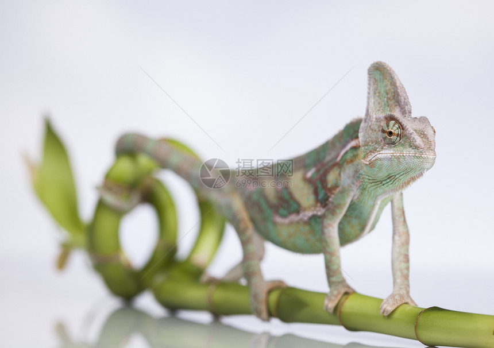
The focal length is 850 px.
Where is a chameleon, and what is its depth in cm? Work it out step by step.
Location: (321, 192)
Edges: (103, 192), (434, 158)
Size in pixels = √((434 - 103)² + (192 - 158)²) = 333 px
True size ≈ 14.9 cm
Distance from the camera = focal length × true size / size in pixels = 850 × 14.9 / 333 = 38.0 cm
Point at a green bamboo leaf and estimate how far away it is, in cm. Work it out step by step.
Location: (57, 183)
Edges: (45, 120), (76, 239)
Size in pixels = √((76 - 45)² + (239 - 120)²) = 123 px
True size ≈ 8.0 cm
Distance from the camera = focal length × true size / size in pixels = 850 × 8.0 / 123 = 55.3 cm
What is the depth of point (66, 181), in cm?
55.5
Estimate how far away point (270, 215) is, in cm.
42.0
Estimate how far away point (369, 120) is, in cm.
36.4
